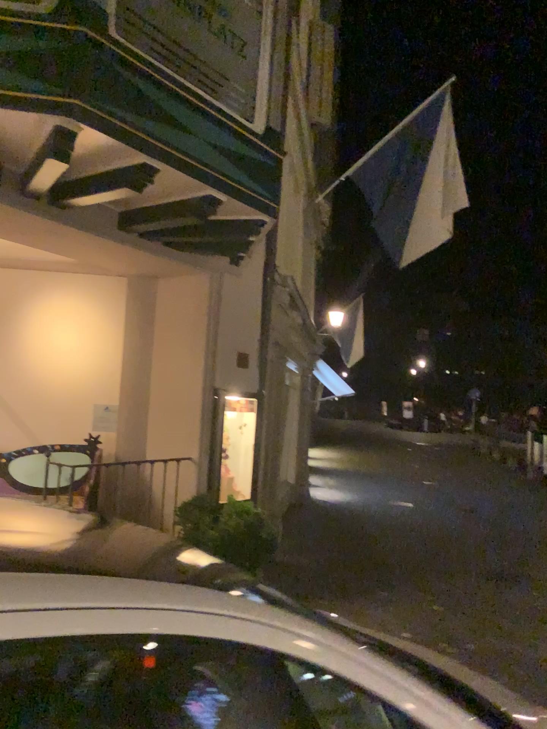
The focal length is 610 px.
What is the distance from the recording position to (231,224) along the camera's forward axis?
14.3 feet

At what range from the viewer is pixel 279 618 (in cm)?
109

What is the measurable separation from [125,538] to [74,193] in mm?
3006

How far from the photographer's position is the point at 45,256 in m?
4.85

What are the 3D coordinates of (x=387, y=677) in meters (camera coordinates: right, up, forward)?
(0.21, -0.57, 1.08)

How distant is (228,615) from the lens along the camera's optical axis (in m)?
1.01

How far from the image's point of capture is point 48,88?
2.94 m

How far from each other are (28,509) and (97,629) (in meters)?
0.60

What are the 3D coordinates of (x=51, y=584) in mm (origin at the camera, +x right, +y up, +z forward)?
(-329, -339, 903)

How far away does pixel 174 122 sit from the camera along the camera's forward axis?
11.4ft

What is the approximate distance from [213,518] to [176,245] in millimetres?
2080

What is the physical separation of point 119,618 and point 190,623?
116 millimetres

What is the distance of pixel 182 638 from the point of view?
0.94m

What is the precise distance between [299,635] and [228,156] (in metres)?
3.36

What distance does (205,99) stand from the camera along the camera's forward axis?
3.70 meters

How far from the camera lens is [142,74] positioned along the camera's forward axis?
10.7 feet

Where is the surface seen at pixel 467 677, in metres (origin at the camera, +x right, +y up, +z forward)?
(0.62, -1.02, 1.92)
